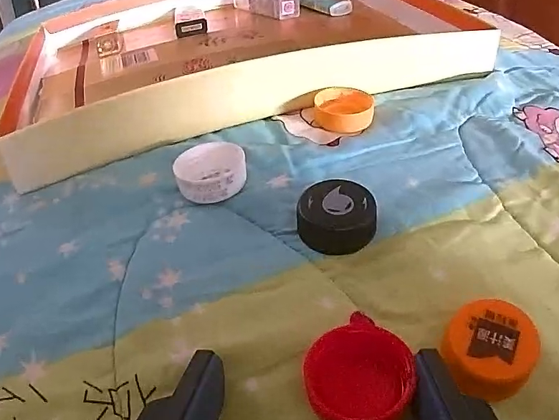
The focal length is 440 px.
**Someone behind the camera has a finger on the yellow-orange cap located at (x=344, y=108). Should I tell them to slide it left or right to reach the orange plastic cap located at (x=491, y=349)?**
Right

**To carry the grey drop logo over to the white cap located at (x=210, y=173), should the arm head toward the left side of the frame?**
Yes

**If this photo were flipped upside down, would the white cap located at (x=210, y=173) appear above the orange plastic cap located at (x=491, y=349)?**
No

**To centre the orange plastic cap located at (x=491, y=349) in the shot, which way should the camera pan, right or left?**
Right

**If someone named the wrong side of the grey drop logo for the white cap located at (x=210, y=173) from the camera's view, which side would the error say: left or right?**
Right

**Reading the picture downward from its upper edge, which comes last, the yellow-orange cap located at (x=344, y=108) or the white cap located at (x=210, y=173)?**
The white cap

